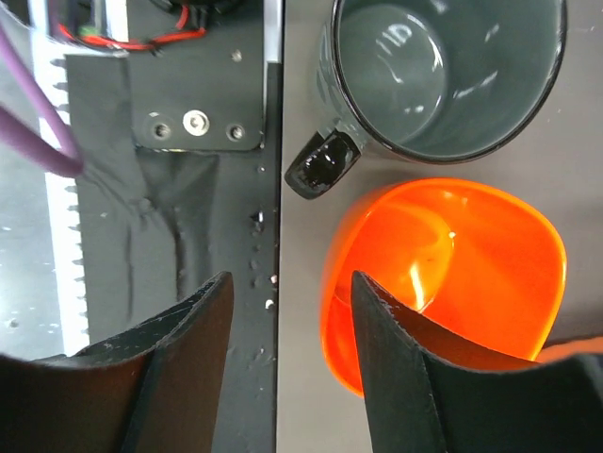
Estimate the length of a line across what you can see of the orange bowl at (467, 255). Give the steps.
True span ≈ 11.2 cm
Opposite edges: (322, 301), (564, 251)
Span in the image = √((564 - 322)² + (301 - 251)²) = 247 px
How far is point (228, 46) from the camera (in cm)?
19.6
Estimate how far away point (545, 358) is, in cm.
22.9
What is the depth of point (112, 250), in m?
0.21
